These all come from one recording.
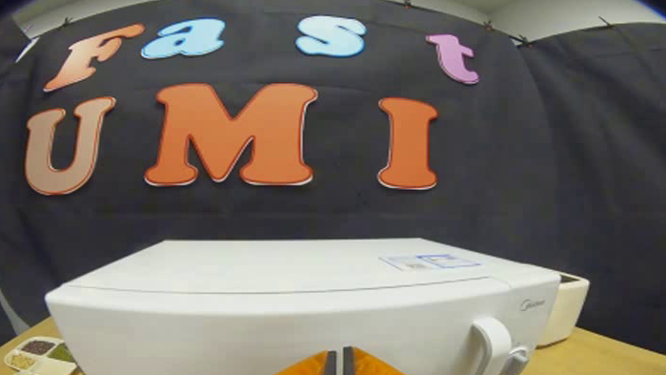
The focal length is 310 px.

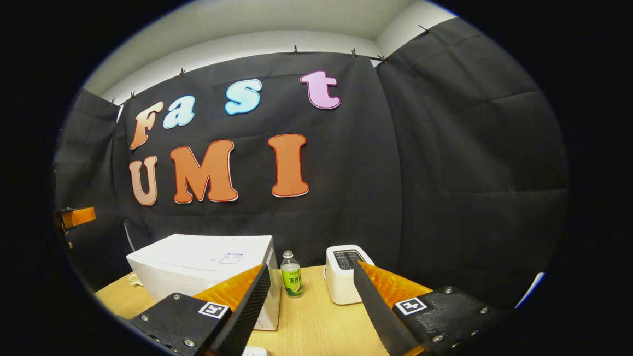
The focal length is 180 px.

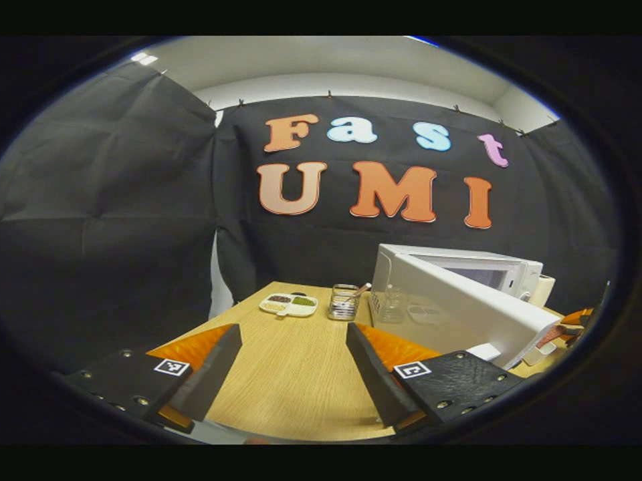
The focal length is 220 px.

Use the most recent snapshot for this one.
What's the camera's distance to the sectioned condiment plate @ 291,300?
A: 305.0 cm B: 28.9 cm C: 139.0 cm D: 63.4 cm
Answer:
D: 63.4 cm
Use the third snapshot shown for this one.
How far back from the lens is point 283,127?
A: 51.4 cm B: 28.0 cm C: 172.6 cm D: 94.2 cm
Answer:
D: 94.2 cm
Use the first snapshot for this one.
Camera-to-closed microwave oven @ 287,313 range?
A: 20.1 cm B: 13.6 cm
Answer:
B: 13.6 cm
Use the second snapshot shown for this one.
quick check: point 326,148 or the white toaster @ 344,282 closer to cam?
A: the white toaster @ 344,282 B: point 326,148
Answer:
A: the white toaster @ 344,282
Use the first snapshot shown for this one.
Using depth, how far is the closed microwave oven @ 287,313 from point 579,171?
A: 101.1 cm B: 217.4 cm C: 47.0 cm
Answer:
A: 101.1 cm
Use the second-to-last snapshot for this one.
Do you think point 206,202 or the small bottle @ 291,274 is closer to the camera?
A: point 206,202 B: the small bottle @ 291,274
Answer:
B: the small bottle @ 291,274
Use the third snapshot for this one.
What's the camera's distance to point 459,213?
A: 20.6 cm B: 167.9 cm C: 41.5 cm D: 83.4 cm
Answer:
D: 83.4 cm
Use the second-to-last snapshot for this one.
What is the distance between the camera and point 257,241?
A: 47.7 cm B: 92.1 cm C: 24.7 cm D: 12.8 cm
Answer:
A: 47.7 cm
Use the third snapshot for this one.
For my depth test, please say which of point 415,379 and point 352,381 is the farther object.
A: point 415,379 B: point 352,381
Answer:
B: point 352,381
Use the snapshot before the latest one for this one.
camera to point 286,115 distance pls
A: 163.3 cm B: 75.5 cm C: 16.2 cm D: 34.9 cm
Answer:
B: 75.5 cm
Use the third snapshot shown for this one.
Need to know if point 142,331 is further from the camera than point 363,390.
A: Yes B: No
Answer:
A: Yes
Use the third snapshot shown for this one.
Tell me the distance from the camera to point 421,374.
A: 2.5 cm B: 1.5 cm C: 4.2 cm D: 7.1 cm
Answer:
D: 7.1 cm
